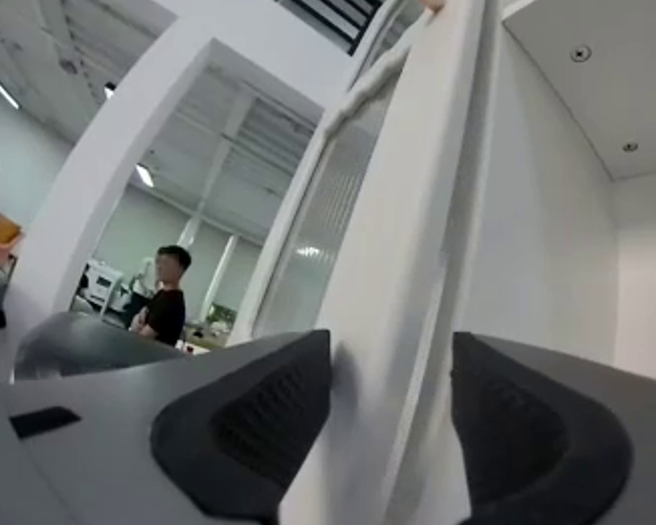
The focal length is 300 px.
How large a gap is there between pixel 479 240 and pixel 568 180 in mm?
133

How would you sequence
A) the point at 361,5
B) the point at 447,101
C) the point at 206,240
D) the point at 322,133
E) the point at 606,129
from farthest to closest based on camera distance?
the point at 206,240
the point at 361,5
the point at 322,133
the point at 606,129
the point at 447,101

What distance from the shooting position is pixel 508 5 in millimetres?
143

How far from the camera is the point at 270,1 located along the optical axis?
53.72 inches

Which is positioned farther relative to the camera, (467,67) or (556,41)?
(556,41)

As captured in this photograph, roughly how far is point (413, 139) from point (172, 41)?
65.99 inches

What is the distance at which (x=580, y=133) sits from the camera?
0.644 ft

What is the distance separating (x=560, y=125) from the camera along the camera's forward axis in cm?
17.4

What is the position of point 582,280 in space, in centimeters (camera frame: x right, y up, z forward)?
(18.8, -2.4, 18.4)

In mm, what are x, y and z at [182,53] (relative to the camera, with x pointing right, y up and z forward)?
(-762, 957, 1220)

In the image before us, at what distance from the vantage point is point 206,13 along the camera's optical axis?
1232 mm

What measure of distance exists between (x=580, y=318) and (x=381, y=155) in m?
0.193

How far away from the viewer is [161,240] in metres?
5.966

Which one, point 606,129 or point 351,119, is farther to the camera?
point 351,119

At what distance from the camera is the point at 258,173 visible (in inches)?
136.79

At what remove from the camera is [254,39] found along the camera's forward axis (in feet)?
4.450

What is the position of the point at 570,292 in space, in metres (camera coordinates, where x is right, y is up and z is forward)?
(0.163, -0.030, 0.172)

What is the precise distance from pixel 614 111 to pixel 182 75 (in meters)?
1.634

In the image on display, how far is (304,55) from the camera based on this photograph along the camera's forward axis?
148.7cm

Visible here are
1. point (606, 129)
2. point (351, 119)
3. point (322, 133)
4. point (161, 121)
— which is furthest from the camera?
point (161, 121)

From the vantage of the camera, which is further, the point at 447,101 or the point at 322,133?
the point at 322,133

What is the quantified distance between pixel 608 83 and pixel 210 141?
10.775 ft

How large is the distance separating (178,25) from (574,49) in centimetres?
174.0
